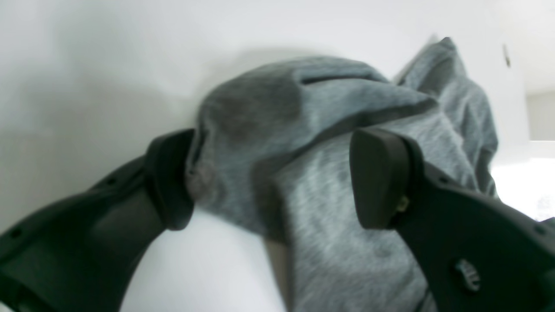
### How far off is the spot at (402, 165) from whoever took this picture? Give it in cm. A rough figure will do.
7 centimetres.

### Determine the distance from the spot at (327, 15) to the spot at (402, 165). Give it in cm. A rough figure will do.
The distance is about 16 centimetres.

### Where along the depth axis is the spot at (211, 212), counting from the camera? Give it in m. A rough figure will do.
The camera is 0.12 metres from the spot at (211, 212).

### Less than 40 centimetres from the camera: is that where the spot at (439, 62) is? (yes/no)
yes

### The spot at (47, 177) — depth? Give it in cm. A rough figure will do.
Its depth is about 9 centimetres.

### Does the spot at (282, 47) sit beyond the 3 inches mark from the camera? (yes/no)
yes

